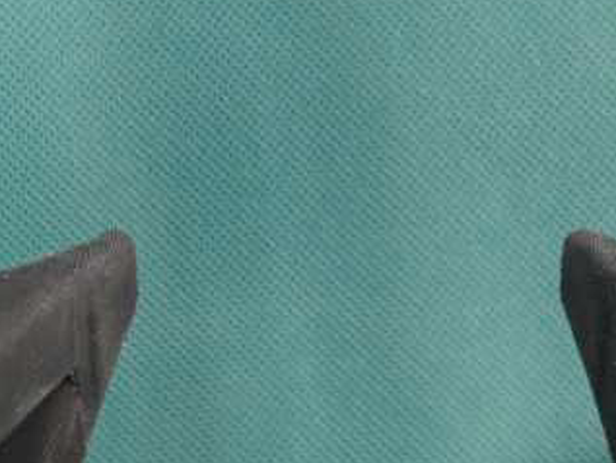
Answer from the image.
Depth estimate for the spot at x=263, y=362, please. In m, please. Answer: 0.221 m
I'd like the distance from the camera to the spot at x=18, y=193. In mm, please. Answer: 220 mm
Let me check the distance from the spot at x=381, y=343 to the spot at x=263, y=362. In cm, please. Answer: 2.1 cm
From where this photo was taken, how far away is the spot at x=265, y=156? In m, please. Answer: 0.220 m
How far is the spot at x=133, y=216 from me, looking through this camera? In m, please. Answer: 0.220 m
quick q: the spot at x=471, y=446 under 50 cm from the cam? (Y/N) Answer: Y
